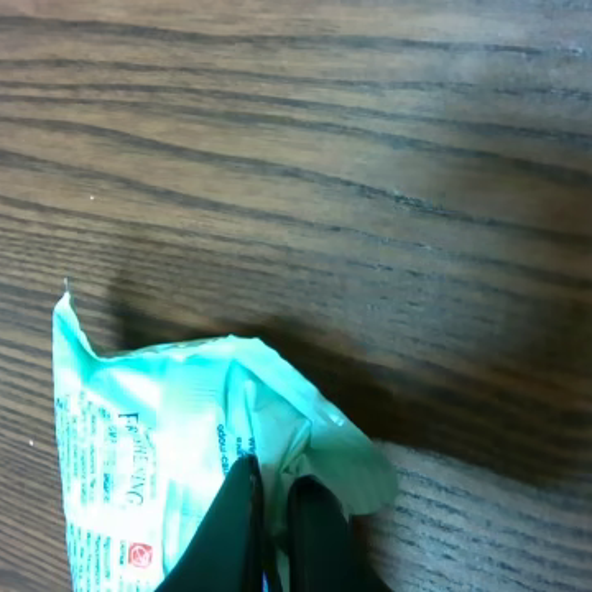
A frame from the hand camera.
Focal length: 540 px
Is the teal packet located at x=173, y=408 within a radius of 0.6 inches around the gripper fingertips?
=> No
